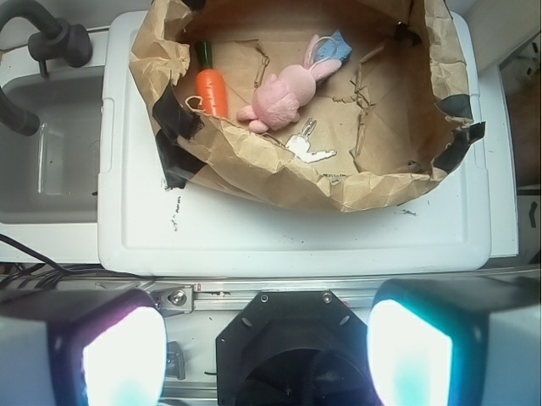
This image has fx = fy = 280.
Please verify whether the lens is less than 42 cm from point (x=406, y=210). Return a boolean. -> True
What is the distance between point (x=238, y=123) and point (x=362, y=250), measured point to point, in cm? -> About 18.4 cm apart.
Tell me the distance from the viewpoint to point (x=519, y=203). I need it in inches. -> Depth: 11.2 in.
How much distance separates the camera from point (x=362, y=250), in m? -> 0.285 m from the camera.
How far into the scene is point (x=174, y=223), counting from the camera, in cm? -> It's 29.1 cm away.
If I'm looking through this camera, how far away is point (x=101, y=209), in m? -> I'd estimate 0.293 m.
